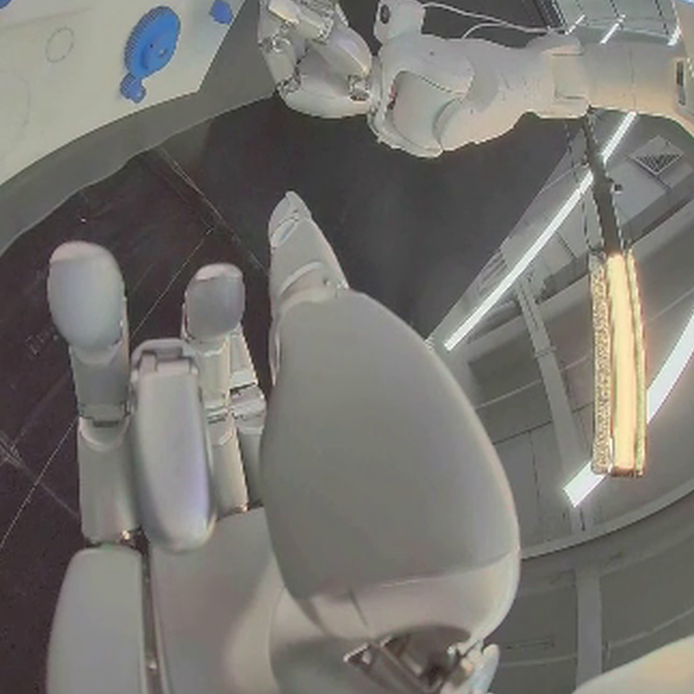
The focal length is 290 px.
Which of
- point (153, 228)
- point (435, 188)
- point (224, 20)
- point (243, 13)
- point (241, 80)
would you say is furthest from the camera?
point (435, 188)

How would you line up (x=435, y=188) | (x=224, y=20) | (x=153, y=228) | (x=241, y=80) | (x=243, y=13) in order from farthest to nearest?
1. (x=435, y=188)
2. (x=153, y=228)
3. (x=241, y=80)
4. (x=243, y=13)
5. (x=224, y=20)

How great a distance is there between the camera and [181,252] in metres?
0.715

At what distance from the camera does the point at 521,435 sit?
264.5 centimetres

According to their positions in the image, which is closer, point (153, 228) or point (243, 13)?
point (243, 13)

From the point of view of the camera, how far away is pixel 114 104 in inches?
7.32

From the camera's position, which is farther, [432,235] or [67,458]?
[432,235]

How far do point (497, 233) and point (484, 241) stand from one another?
81 mm

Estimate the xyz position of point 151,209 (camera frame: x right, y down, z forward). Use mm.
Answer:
(-529, -305, 640)

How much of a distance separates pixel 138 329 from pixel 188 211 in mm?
320

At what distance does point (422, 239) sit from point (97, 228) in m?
1.206

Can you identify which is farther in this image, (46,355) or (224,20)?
(46,355)

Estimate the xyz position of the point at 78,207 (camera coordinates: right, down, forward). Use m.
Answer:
(-0.649, -0.276, 0.476)

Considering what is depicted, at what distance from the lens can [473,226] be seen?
1.262 m

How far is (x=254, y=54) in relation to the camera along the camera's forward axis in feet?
1.302

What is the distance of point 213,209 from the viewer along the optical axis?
76.8 centimetres

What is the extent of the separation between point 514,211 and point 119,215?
1609 mm

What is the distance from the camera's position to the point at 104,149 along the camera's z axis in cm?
22.1

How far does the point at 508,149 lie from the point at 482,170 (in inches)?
6.59

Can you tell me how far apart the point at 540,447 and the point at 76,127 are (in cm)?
329.5

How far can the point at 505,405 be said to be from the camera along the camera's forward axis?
2.758 metres

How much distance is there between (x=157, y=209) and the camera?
0.656 metres

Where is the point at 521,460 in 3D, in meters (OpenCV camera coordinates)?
(1.743, 0.897, 2.571)
